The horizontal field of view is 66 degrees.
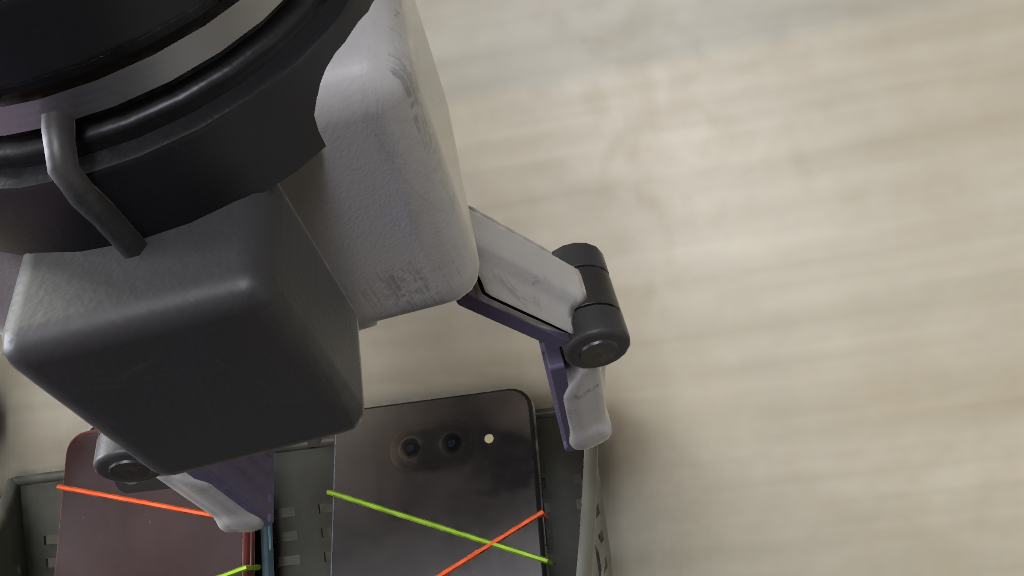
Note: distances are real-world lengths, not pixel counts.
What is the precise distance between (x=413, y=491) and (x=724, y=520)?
0.354ft

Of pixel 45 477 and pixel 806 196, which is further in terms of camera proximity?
pixel 45 477

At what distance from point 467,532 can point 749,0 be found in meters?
0.21

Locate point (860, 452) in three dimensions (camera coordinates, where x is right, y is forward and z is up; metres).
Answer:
(0.118, 0.267, -0.056)

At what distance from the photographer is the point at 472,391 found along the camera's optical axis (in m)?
0.29

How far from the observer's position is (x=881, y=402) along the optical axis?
0.27 m

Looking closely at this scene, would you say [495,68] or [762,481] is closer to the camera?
[762,481]

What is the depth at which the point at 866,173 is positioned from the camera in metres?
0.27

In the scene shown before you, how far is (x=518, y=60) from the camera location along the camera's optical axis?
295mm

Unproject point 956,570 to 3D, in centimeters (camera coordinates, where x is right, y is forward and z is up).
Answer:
(14.7, 26.0, -9.3)

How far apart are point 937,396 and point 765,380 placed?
56mm

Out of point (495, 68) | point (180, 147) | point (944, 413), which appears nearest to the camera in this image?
point (180, 147)

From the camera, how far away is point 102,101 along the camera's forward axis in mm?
82

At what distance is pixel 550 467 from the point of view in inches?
11.08

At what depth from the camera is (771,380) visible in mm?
273

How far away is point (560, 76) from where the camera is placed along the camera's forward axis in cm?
29.2

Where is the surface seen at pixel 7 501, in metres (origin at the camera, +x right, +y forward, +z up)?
(-0.195, 0.303, -0.082)

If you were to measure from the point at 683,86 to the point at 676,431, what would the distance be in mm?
124

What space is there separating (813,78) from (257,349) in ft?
0.80

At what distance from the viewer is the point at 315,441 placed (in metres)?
0.12

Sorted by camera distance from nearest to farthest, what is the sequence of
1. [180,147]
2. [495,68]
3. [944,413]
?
1. [180,147]
2. [944,413]
3. [495,68]

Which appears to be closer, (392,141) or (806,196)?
(392,141)

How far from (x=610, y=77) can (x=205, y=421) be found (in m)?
0.22
